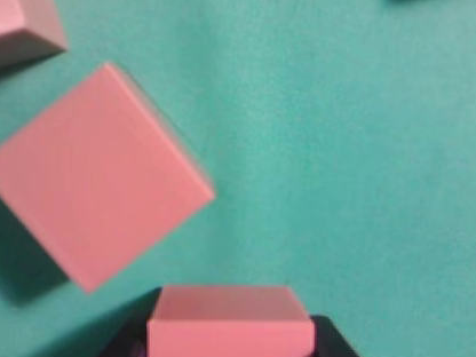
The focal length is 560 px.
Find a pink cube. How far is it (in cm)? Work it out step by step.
Pixel: (96, 175)
Opposite edges: (44, 111), (149, 247)
Size in the image = sqrt((149 - 44)^2 + (247 - 111)^2) = 172 px
Actual size: about 3.0 cm
Distance from the camera = focal length * actual size / size in the image = 560 * 3.0 / 172 = 9.8 cm
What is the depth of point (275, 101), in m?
0.129
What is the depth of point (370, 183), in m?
0.133
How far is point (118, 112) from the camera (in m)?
0.099
